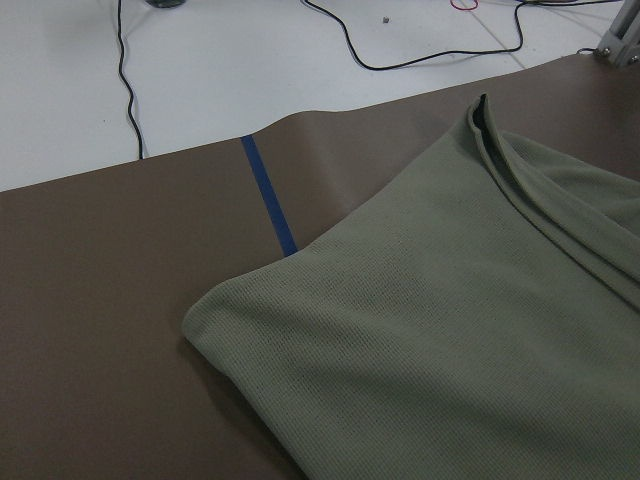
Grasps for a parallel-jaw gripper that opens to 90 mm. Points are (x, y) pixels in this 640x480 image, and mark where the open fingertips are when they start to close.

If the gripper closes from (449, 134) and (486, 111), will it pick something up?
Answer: Yes

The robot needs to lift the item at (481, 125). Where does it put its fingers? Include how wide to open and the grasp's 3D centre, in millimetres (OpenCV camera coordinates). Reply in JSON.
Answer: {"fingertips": [[454, 157], [514, 126]], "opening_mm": 69, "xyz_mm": [138, -85, 388]}

